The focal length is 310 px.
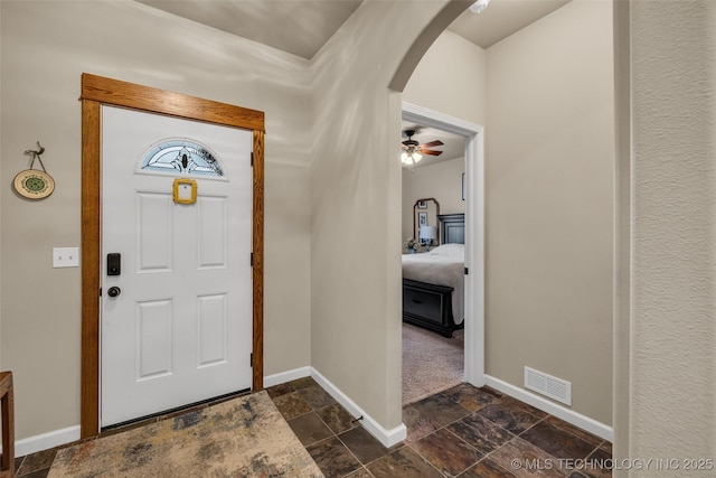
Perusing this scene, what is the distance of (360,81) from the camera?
2.04 m

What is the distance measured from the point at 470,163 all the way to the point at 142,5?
2.59 metres

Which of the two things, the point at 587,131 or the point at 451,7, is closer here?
the point at 451,7

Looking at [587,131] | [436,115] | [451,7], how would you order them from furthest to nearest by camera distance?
1. [436,115]
2. [587,131]
3. [451,7]

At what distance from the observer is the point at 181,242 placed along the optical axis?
2193 millimetres

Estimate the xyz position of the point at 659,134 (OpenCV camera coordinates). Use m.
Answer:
(0.62, -0.21, 0.63)

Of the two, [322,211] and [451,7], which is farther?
[322,211]

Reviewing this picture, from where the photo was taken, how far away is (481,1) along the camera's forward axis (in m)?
1.94

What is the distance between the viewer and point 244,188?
241 centimetres

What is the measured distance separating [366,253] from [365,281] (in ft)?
0.60

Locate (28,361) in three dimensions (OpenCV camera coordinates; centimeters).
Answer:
(-188, 70, 177)

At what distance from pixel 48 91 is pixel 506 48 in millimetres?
3092

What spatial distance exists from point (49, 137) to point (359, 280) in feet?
6.68

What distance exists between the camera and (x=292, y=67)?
8.69ft

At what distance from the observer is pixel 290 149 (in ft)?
8.64

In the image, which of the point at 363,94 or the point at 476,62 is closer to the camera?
the point at 363,94

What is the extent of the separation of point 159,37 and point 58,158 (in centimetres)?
104

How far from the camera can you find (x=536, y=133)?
7.25ft

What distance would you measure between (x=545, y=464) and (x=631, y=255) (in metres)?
1.55

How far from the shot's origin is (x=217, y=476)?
158cm

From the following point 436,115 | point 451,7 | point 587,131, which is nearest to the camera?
point 451,7

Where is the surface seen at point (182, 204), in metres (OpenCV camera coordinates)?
(-1.24, -0.24, 2.18)

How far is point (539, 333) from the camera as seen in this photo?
87.0 inches
